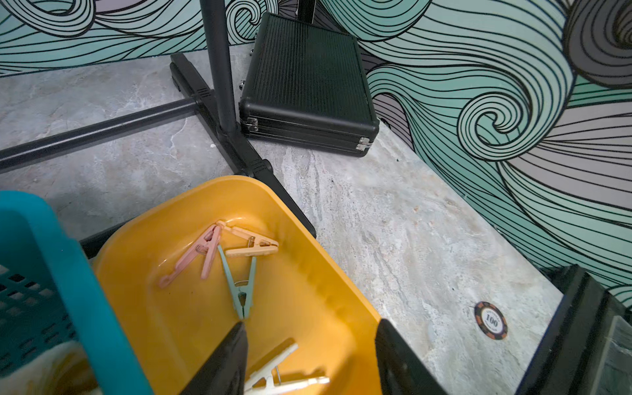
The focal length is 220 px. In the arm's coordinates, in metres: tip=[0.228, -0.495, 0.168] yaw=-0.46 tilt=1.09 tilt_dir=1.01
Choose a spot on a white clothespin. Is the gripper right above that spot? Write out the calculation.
White clothespin: at (264, 373)
Going straight down, the gripper lands at: (283, 348)
Gap right in the picture ≈ -0.017 m
Gap up in the picture ≈ -0.018 m
Picture right, in the arm's axes = (cos(yaw), sin(yaw)) = (cos(-0.46), sin(-0.46)) = (0.896, -0.444)
Picture up, in the arm's axes = (-sin(yaw), cos(yaw)) = (0.444, 0.896)
Move = gap right × picture right + gap up × picture up = -0.017 × (0.896, -0.444) + (-0.018) × (0.444, 0.896) = (-0.023, -0.009) m
Target = tip + move = (0.228, -0.495) + (-0.023, -0.009) = (0.205, -0.504) m
Distance to move = √((-0.023)² + (-0.009)²) = 0.025 m
Lined up (within 0.02 m)? 0.025 ≥ 0.02, so no
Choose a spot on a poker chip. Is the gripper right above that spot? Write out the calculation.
Poker chip: at (490, 318)
Going straight down, the gripper lands at: (283, 348)
Gap right in the picture ≈ 0.256 m
Gap up in the picture ≈ 0.031 m
Picture right, in the arm's axes = (cos(yaw), sin(yaw)) = (cos(-0.46), sin(-0.46)) = (0.896, -0.444)
Picture up, in the arm's axes = (-sin(yaw), cos(yaw)) = (0.444, 0.896)
Move = gap right × picture right + gap up × picture up = 0.256 × (0.896, -0.444) + 0.031 × (0.444, 0.896) = (0.243, -0.086) m
Target = tip + move = (0.228, -0.495) + (0.243, -0.086) = (0.471, -0.581) m
Distance to move = √(0.243² + (-0.086)²) = 0.258 m
Lined up (within 0.02 m)? 0.258 ≥ 0.02, so no
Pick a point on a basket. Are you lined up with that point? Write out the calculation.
Basket: at (56, 307)
Going straight down, the gripper lands at: (283, 348)
Gap right in the picture ≈ -0.206 m
Gap up in the picture ≈ 0.028 m
Picture right, in the arm's axes = (cos(yaw), sin(yaw)) = (cos(-0.46), sin(-0.46)) = (0.896, -0.444)
Picture up, in the arm's axes = (-sin(yaw), cos(yaw)) = (0.444, 0.896)
Move = gap right × picture right + gap up × picture up = -0.206 × (0.896, -0.444) + 0.028 × (0.444, 0.896) = (-0.172, 0.117) m
Target = tip + move = (0.228, -0.495) + (-0.172, 0.117) = (0.056, -0.378) m
Distance to move = √((-0.172)² + 0.117²) = 0.208 m
Lined up (within 0.02 m)? 0.208 ≥ 0.02, so no
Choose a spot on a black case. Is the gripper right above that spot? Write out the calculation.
Black case: at (306, 103)
Going straight down, the gripper lands at: (283, 348)
Gap right in the picture ≈ 0.008 m
Gap up in the picture ≈ 0.285 m
Picture right, in the arm's axes = (cos(yaw), sin(yaw)) = (cos(-0.46), sin(-0.46)) = (0.896, -0.444)
Picture up, in the arm's axes = (-sin(yaw), cos(yaw)) = (0.444, 0.896)
Move = gap right × picture right + gap up × picture up = 0.008 × (0.896, -0.444) + 0.285 × (0.444, 0.896) = (0.134, 0.252) m
Target = tip + move = (0.228, -0.495) + (0.134, 0.252) = (0.362, -0.243) m
Distance to move = √(0.134² + 0.252²) = 0.285 m
Lined up (within 0.02 m)? 0.285 ≥ 0.02, so no
